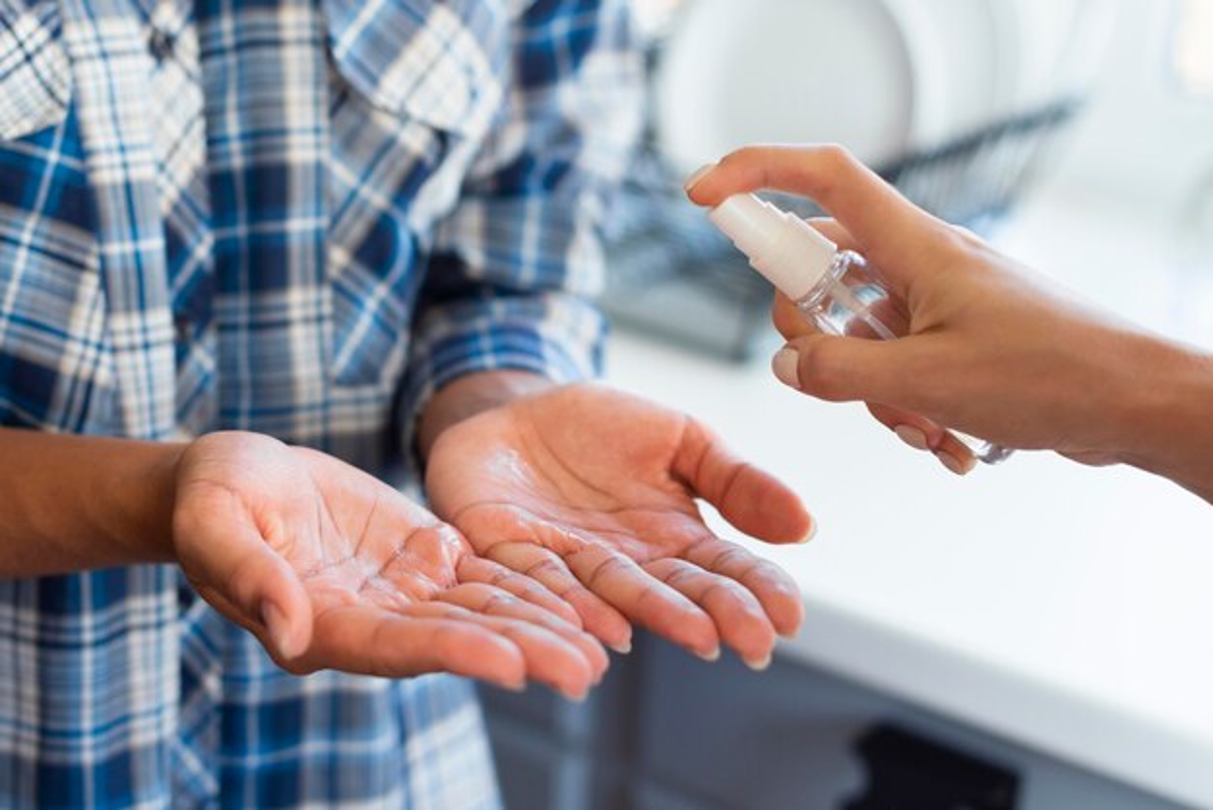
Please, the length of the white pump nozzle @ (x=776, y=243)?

About 43 millimeters

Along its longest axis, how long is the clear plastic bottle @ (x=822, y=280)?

About 130 millimeters

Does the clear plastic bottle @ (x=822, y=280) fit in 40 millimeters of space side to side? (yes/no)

Yes

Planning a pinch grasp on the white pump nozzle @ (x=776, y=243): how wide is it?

About 22 millimeters

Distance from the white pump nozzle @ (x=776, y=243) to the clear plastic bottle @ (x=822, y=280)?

About 21 millimeters

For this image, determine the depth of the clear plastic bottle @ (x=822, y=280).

About 754 millimeters

